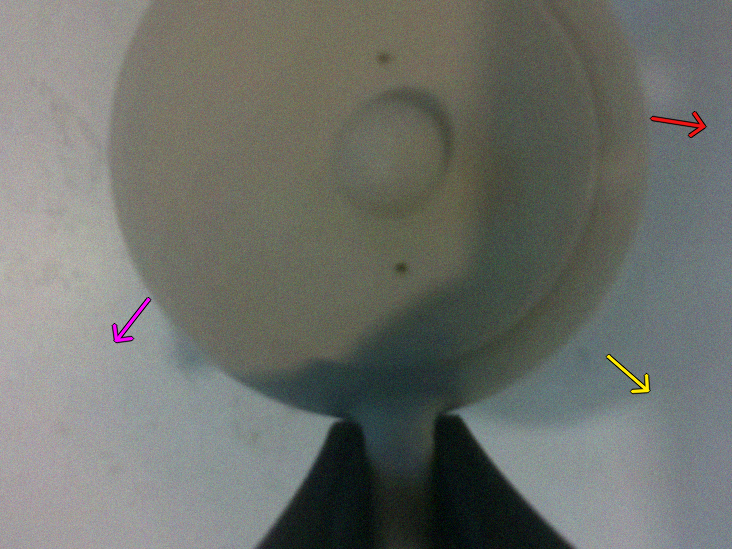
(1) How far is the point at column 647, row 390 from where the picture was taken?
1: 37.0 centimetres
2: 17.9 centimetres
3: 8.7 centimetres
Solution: 2: 17.9 centimetres
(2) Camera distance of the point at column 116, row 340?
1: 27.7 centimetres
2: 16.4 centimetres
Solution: 2: 16.4 centimetres
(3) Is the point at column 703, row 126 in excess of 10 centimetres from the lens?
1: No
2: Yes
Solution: 2: Yes
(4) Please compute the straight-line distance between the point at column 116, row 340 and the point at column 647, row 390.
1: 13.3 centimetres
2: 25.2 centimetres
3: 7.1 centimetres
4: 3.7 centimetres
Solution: 1: 13.3 centimetres
